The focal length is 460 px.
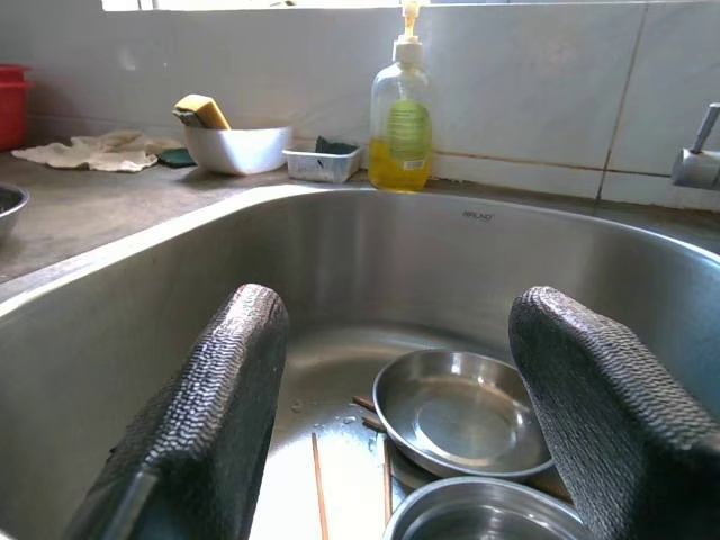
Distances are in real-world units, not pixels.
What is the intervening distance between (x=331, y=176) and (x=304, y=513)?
0.34 m

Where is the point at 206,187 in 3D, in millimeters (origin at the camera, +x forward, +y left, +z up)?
(498, 166, 83)

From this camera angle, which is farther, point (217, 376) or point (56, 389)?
point (56, 389)

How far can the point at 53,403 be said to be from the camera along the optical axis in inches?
10.36

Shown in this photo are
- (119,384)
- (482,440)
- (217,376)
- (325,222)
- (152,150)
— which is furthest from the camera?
(152,150)

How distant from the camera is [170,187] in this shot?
49.6cm

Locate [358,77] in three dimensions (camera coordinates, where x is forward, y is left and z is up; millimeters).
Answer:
(543, 1, 221)

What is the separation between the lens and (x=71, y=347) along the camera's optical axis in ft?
0.91

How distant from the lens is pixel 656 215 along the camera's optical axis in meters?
0.45

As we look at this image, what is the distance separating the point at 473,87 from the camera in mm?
499

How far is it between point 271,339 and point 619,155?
492 millimetres

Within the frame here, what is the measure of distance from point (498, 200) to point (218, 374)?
458 mm

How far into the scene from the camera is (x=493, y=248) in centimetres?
49.1

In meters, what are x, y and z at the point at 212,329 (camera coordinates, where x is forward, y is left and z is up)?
(0.076, 0.024, -0.011)

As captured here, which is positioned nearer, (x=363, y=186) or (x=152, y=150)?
(x=363, y=186)

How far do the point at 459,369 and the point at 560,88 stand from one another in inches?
12.31

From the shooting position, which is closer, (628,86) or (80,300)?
(80,300)

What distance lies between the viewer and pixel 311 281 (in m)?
0.51

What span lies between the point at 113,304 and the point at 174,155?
0.36m

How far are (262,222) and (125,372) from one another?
0.19 m

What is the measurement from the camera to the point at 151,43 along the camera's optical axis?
0.65m

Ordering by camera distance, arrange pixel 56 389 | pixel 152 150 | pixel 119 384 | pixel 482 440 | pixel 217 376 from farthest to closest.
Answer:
pixel 152 150 → pixel 482 440 → pixel 119 384 → pixel 56 389 → pixel 217 376

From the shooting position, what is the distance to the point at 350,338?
0.54 metres
